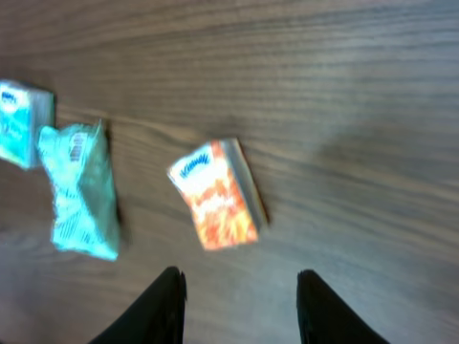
<question>If the image were flipped only top to bottom, which side of the small teal pack at [20, 103] would the packet at [209, 175] be on, right or left?</question>
<answer>Right</answer>
<question>If a sheet were pulled sideways across the picture so it covered the small teal pack at [20, 103] before the packet at [209, 175], which side would it come from, left or right?</question>
<answer>Left</answer>
<question>If the robot must leave behind whichever item appears nearer the top of the photo, which of the packet at [209, 175] or the small teal pack at [20, 103] does it take?</question>
<answer>The packet</answer>
